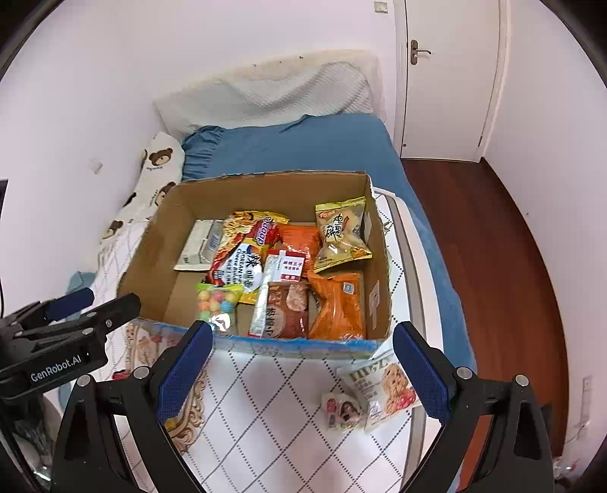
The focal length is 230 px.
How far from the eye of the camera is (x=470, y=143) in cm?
143.5

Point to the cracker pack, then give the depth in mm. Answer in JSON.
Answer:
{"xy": [383, 391], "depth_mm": 232}

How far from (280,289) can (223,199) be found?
7.56 inches

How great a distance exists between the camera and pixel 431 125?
1.369m

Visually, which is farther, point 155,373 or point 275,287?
point 275,287

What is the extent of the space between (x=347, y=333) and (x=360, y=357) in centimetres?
3.5

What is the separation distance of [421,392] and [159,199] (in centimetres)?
130.2

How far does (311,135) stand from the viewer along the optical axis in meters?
1.163

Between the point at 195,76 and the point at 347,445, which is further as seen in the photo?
the point at 195,76

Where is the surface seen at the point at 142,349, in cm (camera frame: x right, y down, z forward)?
(-28.5, 16.6, 31.9)

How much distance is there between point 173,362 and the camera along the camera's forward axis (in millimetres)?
73

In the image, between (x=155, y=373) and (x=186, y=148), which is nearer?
(x=155, y=373)

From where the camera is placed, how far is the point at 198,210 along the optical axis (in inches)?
15.66

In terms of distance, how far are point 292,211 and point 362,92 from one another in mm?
1246

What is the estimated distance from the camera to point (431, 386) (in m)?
0.068

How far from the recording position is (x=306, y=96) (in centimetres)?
117.8

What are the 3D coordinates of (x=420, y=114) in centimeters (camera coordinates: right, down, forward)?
(84.7, -102.3, 130.5)

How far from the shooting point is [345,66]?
1.003 m
